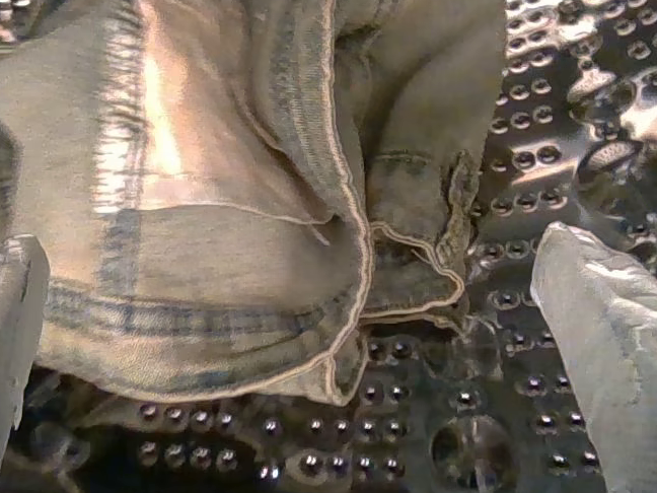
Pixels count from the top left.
Q1. Depth reading at the faded jeans at pixel [195, 189]? (in cm) Roughly is fine.
A1. roughly 18 cm

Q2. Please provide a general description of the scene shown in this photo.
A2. A crumpled, faded garment with visible seams lies against a shiny metal surface covered in small perforations or bumps, resembling the inside of a washing machine drum. Two pale gripper fingers extend into view from the left and right edges.

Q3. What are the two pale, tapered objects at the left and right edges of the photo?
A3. Gripper fingers

Q4. distance from camera to point [280, 487]? (in cm) Roughly is fine.
A4. roughly 26 cm

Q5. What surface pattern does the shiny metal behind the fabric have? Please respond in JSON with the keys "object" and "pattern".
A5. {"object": "shiny metal surface", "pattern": "rows of small round dots"}

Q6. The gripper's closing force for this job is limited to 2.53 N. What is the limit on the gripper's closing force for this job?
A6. The gripper's closing force is limited to 2.53 N.

